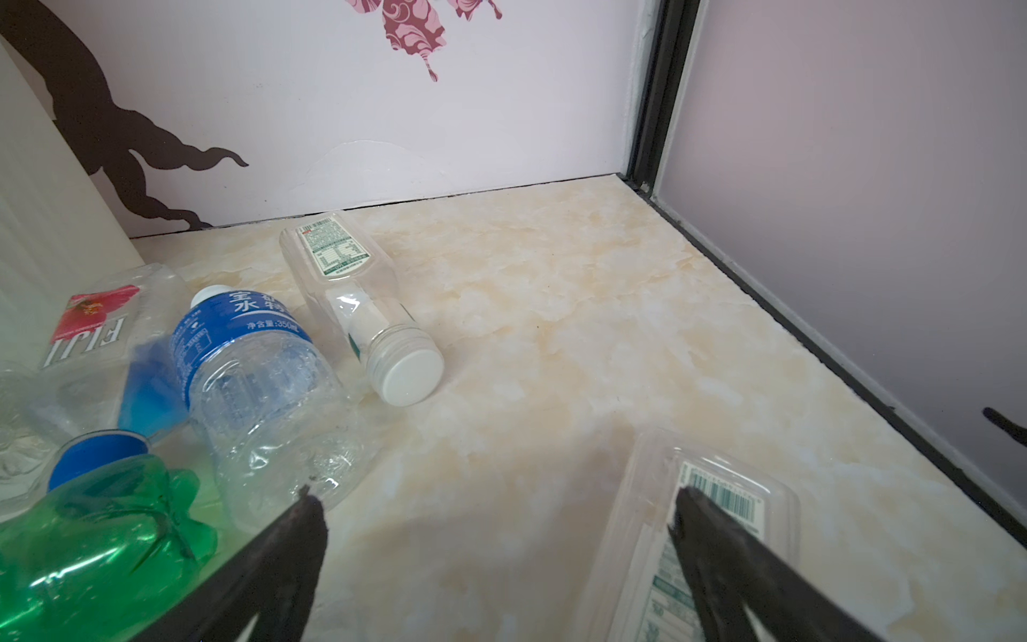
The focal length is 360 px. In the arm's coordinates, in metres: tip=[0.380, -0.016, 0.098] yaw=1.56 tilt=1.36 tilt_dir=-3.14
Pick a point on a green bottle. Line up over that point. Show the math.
Green bottle: at (100, 534)
Going straight down, the gripper lands at: (505, 612)
Error right in the image ≈ -0.141 m
Error up in the image ≈ 0.010 m
Image right, in the arm's axes = (cos(yaw), sin(yaw)) = (cos(1.56), sin(1.56)) = (0.011, 1.000)
Image up, in the arm's axes = (-sin(yaw), cos(yaw)) = (-1.000, 0.011)
Move = error right × image right + error up × image up = -0.141 × (0.011, 1.000) + 0.010 × (-1.000, 0.011) = (-0.012, -0.141) m
Target = tip + move = (0.380, -0.016) + (-0.012, -0.141) = (0.368, -0.157) m
Length of the move = √((-0.012)² + (-0.141)²) = 0.142 m
Lined up already (within 0.02 m)? 0.142 ≥ 0.02, so no
